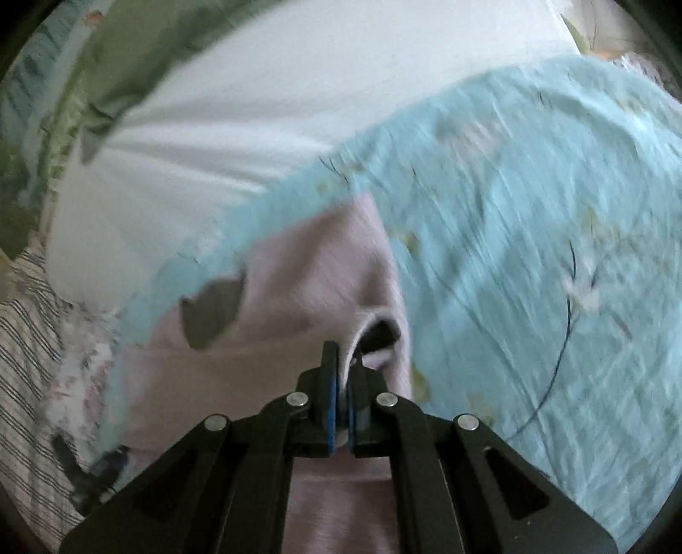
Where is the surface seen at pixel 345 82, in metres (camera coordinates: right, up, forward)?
(0.008, 0.263, 0.273)

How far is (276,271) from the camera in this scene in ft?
0.763

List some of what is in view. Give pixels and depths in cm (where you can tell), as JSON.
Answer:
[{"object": "green cloth", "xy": [124, 64]}, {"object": "pink garment", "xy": [299, 273]}, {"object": "white striped pillow", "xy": [256, 119], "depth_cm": 29.5}, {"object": "teal floral bedsheet", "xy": [533, 213], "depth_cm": 13.5}]

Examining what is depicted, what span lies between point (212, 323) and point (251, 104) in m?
0.286

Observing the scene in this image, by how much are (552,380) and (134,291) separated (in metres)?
0.665

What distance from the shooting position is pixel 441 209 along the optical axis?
0.176m

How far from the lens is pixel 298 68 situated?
0.833 feet

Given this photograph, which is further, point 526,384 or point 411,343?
point 411,343

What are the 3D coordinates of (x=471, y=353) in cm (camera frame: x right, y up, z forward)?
(7.2, -3.8, 12.7)

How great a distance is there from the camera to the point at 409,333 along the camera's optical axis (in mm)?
155

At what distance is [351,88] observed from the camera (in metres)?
0.280

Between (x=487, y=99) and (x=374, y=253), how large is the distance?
0.818ft

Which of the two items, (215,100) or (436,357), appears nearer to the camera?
(436,357)

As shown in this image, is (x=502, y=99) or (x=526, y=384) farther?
(x=502, y=99)

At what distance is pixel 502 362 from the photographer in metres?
0.113

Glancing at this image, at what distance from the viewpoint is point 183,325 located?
31.0 centimetres

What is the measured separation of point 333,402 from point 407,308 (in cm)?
9.8

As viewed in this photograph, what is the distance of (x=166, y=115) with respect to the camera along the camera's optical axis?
0.256 meters
